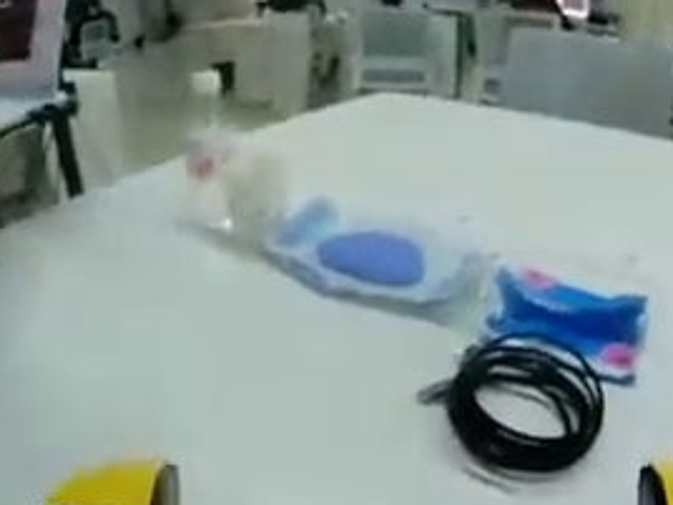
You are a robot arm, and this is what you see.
how far away is the blue wrapper at pixel (x=573, y=317) from the surface at (x=64, y=438)
A rough figure will do. approx 40 cm
How far off is the blue wrapper at pixel (x=573, y=317) from whoever took this picture? A rough figure will do. Around 39 cm.
Is the gap between the camera and the surface at (x=146, y=86) smaller than 800 cm? Yes or no? Yes.
what depth is the surface at (x=64, y=438) at
A rough figure will do. Around 32 cm.
does the camera sit more than 70 cm from the surface at (x=460, y=320)
Yes or no? No.
From this vantage point, how far off is the surface at (x=287, y=41)? A rough figure will do. I'd say 373 cm.
